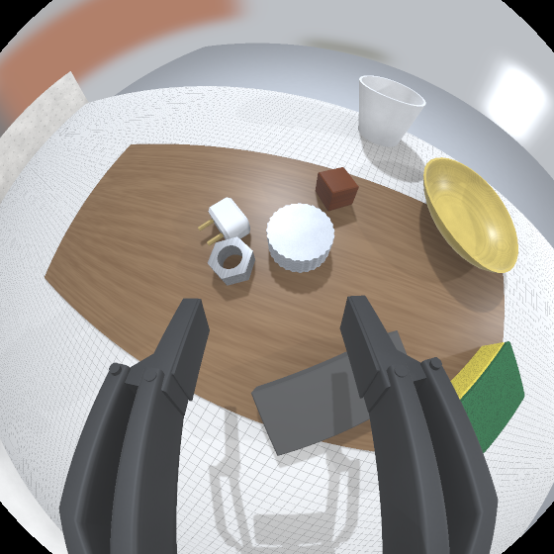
The depth of the block at (313, 404) is 4.7 inches.
The distance of the bowl at (470, 216) from pixel (314, 305) is about 9.2 inches.
The direct distance between the charger at (227, 221) and the nut at (228, 251) works out to 1.0 inches.
Along the camera's viewing axis, the bowl at (470, 216) is 7.6 inches out.
Between the sponge at (487, 388) and the cup at (385, 111), the distance is 11.6 inches.
In camera coordinates, the cap at (300, 236) has a depth of 6.5 inches.
The scene depth at the sponge at (487, 388) is 4.0 inches.
The real-world distance between the cap at (300, 236) and the cube at (335, 188) is approximately 2.3 inches.
